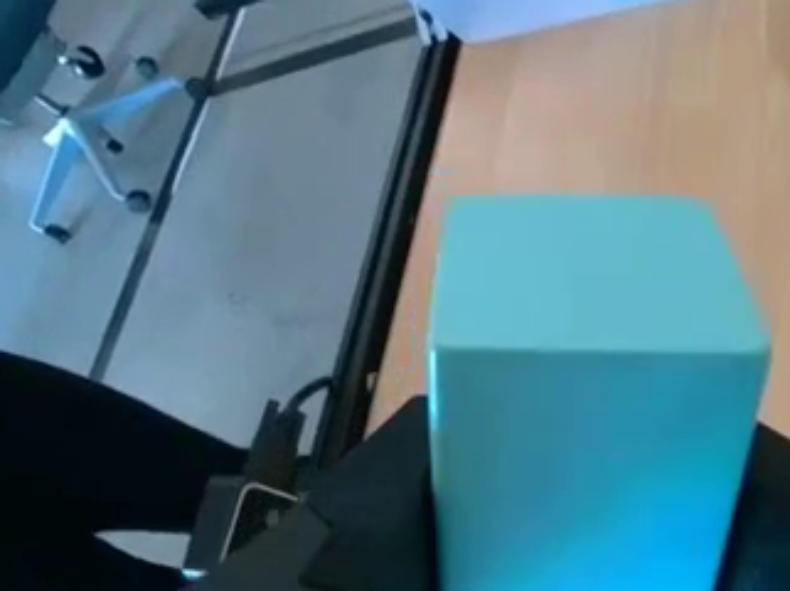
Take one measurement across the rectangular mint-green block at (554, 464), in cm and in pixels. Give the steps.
Physical span: about 2.9 cm
Edge pixels: (434, 464), (744, 464)
Apparent span = 744 - 434 = 310 px
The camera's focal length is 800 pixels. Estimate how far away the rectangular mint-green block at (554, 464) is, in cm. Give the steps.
Distance from the camera = focal length * physical span / apparent span = 800 * 2.9 / 310 = 7.5 cm
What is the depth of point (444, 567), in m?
0.082
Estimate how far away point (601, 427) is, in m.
0.073
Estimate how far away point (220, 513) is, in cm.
34.6
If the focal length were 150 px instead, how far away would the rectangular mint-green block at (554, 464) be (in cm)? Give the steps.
Distance from the camera = focal length * physical span / apparent span = 150 * 2.9 / 310 = 1.4 cm
